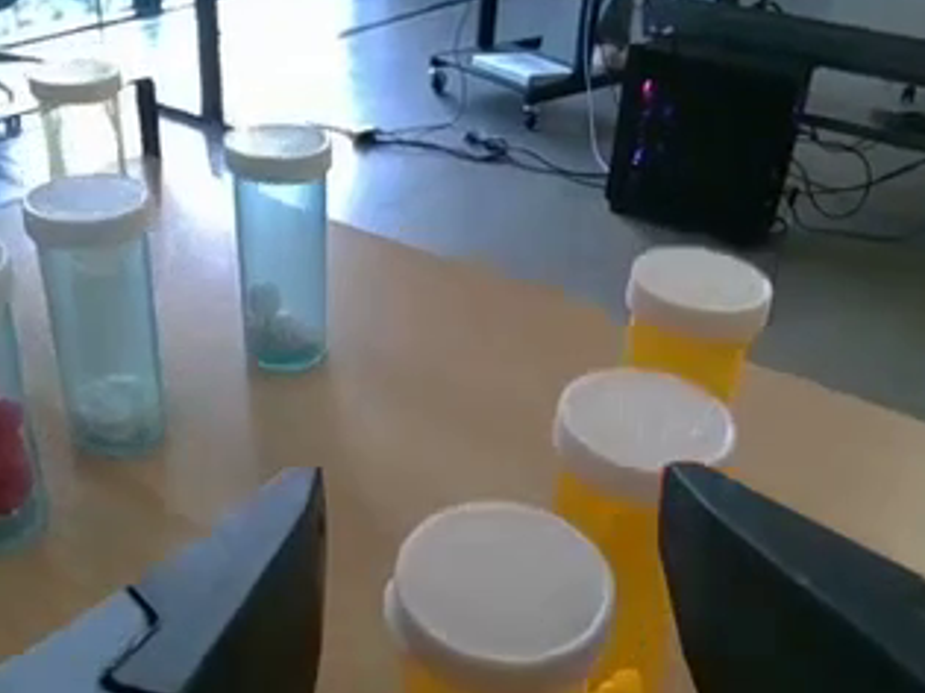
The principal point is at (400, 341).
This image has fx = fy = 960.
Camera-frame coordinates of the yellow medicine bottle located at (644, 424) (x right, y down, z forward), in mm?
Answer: [33, 13, 139]
